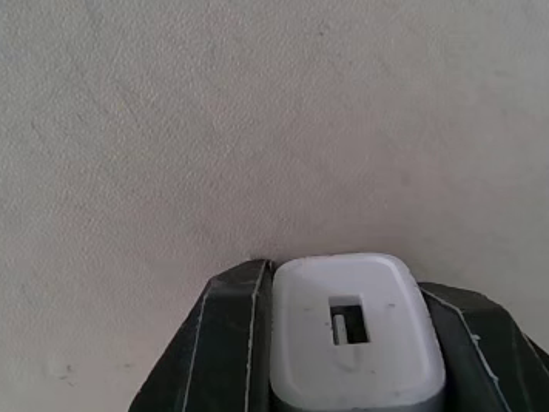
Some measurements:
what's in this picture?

a white rounded block with a small rectangular slot sits between two black gripper fingers, in front of a plain pale textured surface.

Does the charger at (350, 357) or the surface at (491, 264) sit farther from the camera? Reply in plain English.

The surface at (491, 264) is more distant.

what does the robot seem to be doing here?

it seems to be gripping a small white object between its fingers.

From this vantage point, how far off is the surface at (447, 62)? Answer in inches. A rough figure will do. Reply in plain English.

Looks like 4 inches.

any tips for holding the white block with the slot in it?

grip it by its sides, keep the slot clear

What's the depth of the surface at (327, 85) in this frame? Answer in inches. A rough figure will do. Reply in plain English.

Roughly 4 inches from the viewpoint.

